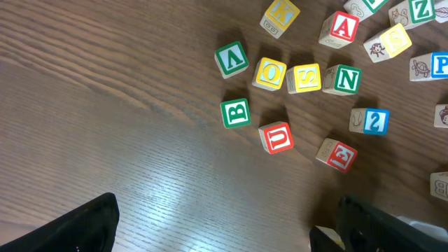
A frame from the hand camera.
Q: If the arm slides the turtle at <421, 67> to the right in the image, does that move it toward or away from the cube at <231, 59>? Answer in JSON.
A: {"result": "away from"}
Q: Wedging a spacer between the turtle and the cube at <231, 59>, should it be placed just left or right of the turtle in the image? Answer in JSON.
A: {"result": "left"}
